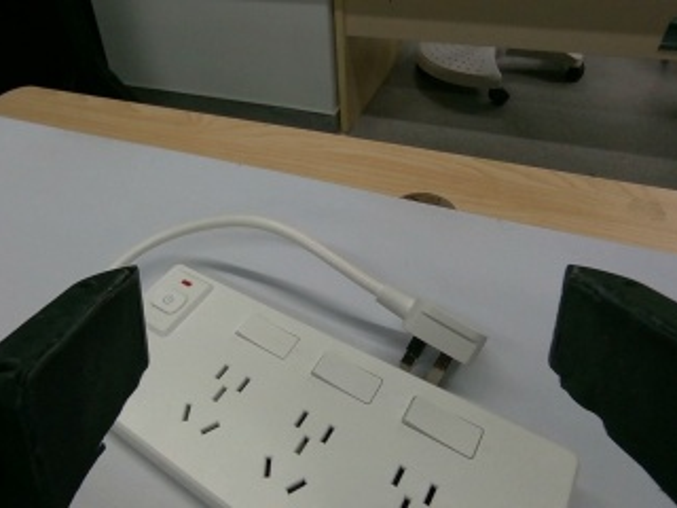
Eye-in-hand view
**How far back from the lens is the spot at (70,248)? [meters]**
Relative to the camera, the spot at (70,248) sits at a depth of 0.308 m.

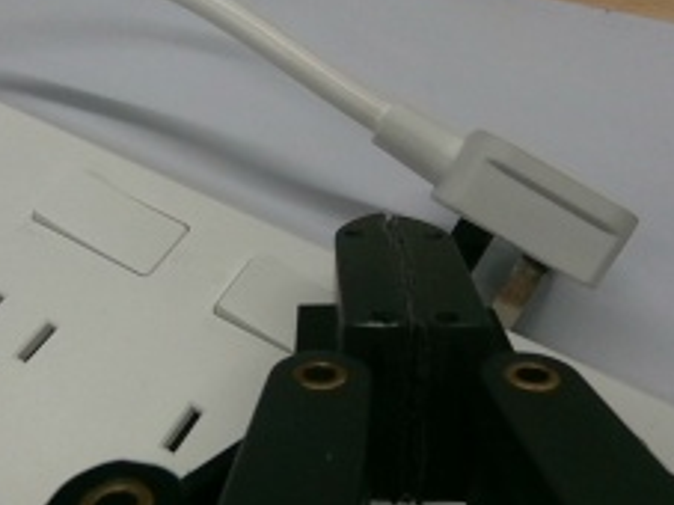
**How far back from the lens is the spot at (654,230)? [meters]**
Relative to the camera, the spot at (654,230) sits at a depth of 0.159 m.

